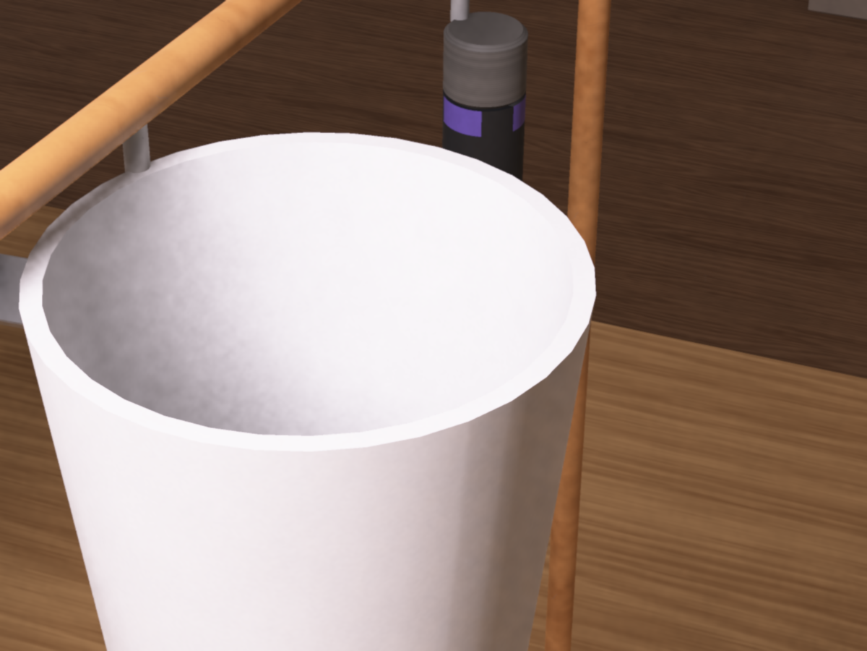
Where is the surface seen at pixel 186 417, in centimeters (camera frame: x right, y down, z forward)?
(-3.9, 1.4, 32.9)

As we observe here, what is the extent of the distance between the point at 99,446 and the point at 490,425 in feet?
0.16

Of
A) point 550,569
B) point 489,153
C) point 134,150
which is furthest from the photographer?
point 550,569

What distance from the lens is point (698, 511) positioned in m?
0.96

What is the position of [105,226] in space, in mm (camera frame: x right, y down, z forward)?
(-48, -14, 303)

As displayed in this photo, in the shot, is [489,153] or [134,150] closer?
[134,150]

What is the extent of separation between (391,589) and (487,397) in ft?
0.10

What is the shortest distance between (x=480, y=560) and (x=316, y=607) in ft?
0.08

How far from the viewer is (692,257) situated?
2448mm

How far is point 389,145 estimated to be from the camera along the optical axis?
12.39 inches

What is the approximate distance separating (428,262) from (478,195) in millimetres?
16

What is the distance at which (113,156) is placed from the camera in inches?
103.53

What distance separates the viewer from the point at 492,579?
0.28 m

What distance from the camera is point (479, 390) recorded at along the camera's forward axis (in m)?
0.32

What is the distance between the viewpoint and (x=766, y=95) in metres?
2.78

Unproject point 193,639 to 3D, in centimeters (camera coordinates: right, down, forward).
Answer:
(-3.2, 4.2, 28.1)

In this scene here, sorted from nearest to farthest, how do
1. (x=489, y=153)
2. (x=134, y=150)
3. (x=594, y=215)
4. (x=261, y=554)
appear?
(x=261, y=554)
(x=134, y=150)
(x=489, y=153)
(x=594, y=215)

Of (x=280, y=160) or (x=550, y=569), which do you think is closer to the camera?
(x=280, y=160)

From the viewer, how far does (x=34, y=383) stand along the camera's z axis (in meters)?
1.04

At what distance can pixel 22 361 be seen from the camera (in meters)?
1.05

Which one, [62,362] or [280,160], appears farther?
[280,160]

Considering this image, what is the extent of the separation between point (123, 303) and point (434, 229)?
0.05m
